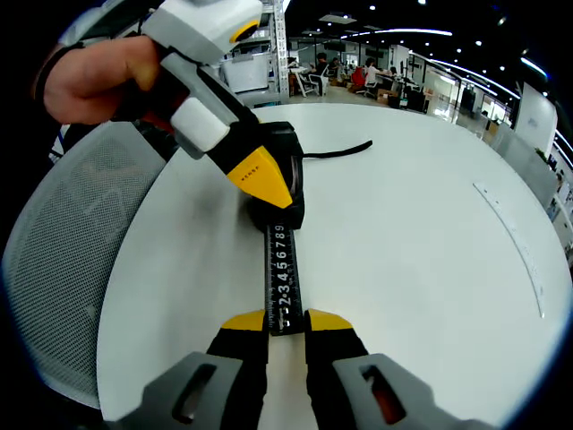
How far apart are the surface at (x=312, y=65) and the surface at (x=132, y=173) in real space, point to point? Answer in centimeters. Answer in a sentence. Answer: Measured in 3D, the distance from the surface at (x=312, y=65) to the surface at (x=132, y=173) is 453.3 cm.
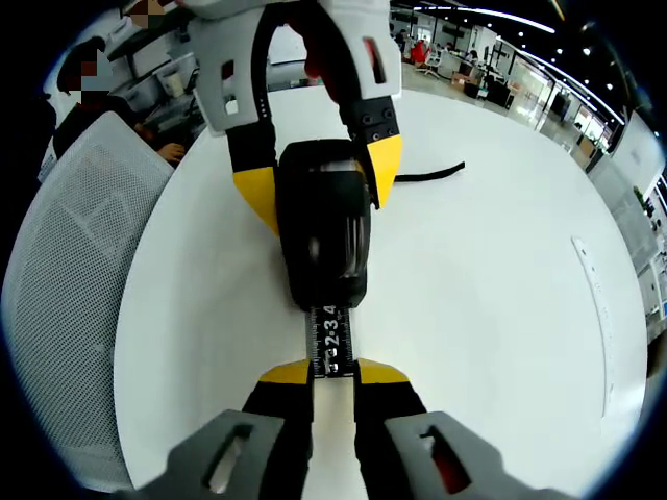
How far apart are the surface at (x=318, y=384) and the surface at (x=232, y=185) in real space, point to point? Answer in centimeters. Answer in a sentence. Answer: Measured in 3D, the distance from the surface at (x=318, y=384) to the surface at (x=232, y=185) is 20.8 cm.
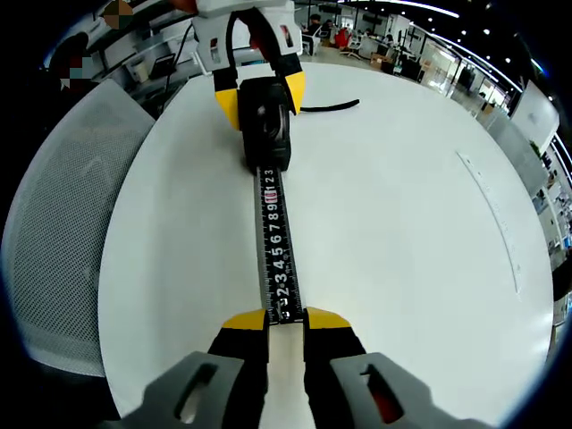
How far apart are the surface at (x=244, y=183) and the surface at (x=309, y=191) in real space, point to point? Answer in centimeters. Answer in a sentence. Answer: Measured in 3D, the distance from the surface at (x=244, y=183) to the surface at (x=309, y=191) is 6.6 cm.
